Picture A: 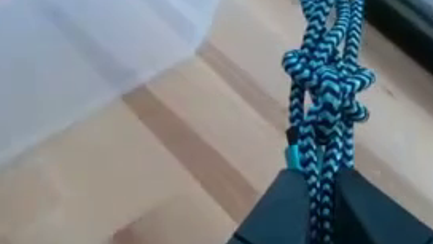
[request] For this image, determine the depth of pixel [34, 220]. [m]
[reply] 0.190
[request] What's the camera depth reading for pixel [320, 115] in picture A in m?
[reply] 0.110
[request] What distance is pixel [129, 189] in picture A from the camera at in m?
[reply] 0.203
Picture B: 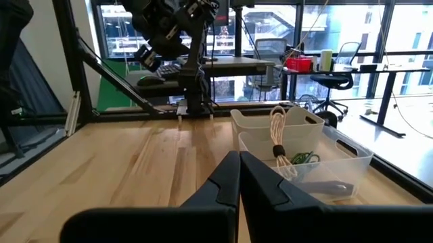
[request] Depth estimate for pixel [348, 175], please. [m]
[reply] 0.346
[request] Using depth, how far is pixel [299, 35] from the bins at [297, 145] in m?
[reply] 3.715
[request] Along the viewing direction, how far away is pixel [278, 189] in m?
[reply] 0.066
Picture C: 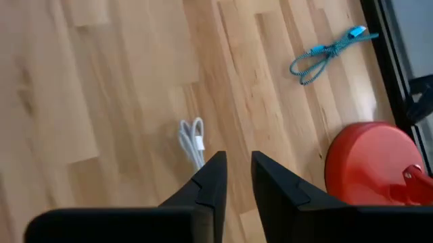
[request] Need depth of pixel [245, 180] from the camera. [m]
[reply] 0.276
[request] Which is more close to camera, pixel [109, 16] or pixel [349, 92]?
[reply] pixel [109, 16]
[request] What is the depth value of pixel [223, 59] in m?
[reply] 0.282
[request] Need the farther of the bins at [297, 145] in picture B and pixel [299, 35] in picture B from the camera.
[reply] pixel [299, 35] in picture B
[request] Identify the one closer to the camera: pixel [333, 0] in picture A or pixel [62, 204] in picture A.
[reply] pixel [333, 0] in picture A
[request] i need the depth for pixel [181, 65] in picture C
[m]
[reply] 0.268
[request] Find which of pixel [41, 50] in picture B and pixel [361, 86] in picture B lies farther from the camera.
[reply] pixel [361, 86] in picture B
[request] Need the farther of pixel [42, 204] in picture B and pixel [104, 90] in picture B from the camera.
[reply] pixel [104, 90] in picture B
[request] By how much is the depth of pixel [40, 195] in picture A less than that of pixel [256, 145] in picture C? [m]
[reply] 0.088
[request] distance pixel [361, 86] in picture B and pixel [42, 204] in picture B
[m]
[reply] 4.701
